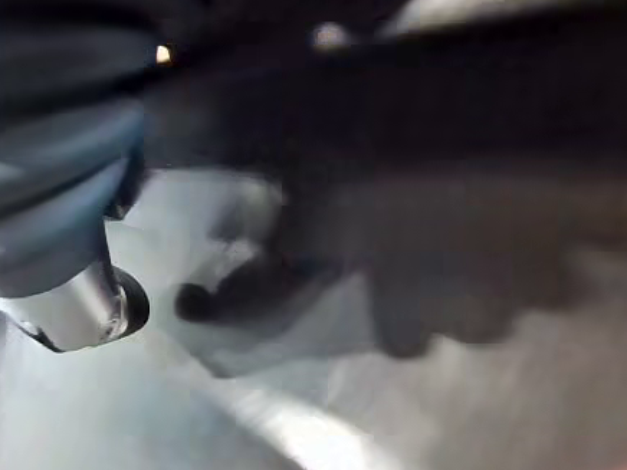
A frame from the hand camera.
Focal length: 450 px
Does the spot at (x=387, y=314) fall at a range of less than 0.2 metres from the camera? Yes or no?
yes
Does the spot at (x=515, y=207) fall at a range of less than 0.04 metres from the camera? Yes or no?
no
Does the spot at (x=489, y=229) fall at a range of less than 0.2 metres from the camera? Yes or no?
yes
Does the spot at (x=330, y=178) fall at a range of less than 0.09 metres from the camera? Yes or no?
no
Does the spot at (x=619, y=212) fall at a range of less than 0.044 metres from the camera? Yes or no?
no
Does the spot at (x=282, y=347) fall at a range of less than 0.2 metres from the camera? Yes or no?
yes
